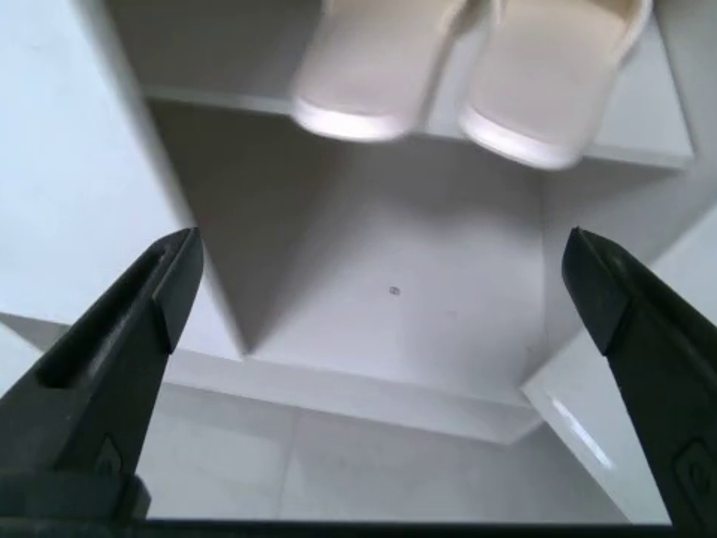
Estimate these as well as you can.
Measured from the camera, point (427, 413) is 0.548 meters away.
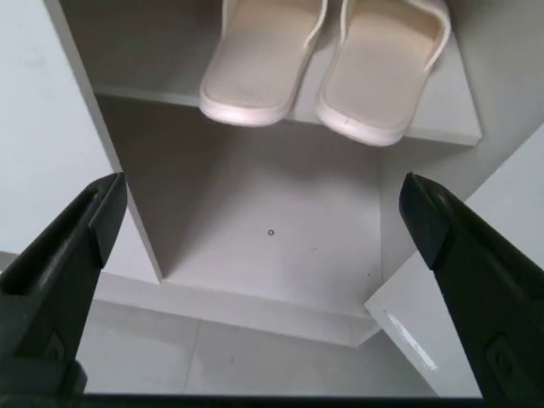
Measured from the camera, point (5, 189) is 0.310 meters away.
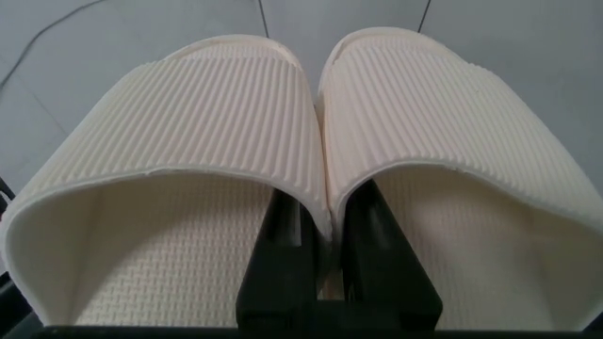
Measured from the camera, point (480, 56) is 0.303 meters away.
